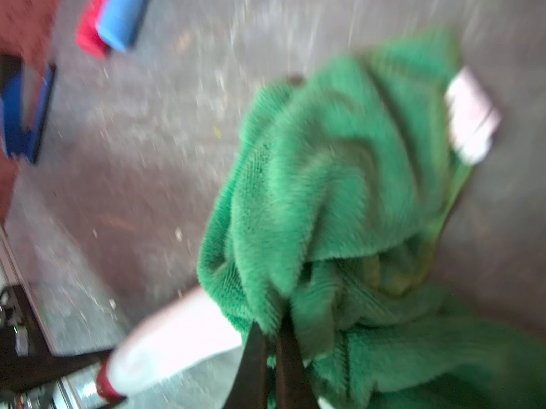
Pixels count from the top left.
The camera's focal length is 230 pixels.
Of point (32, 65) and point (210, 95), which one is farther from the camera? Use a full sentence.
Given point (210, 95) and point (32, 65), the farther one from the lens is point (32, 65).

point (220, 290) further from lens than point (12, 128)
(Y/N)
N.

Measured from the camera, is point (397, 342) farther than point (153, 180)? (Y/N)
N.

Is the separation between point (46, 263) and the camera under 20cm? (Y/N)
N.

If you measured straight from point (210, 95) to point (153, 180) with a ruler, what would you get? Use a full sentence.
Measured in 3D, the distance from point (210, 95) to point (153, 180) is 9.1cm.

